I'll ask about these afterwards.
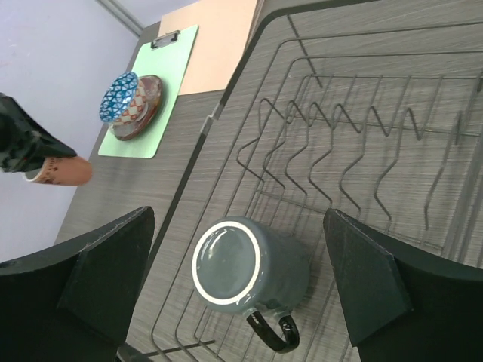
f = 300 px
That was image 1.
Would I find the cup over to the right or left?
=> left
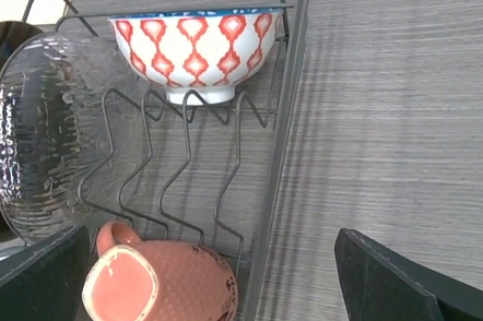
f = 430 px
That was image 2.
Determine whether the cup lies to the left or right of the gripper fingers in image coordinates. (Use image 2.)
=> left
